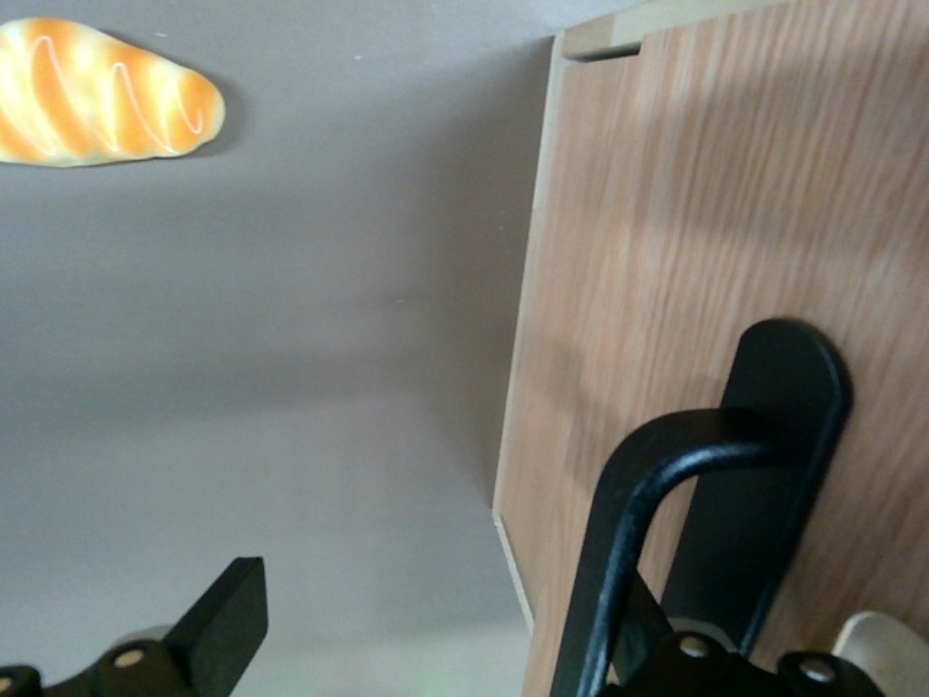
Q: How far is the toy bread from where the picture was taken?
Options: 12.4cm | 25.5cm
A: 25.5cm
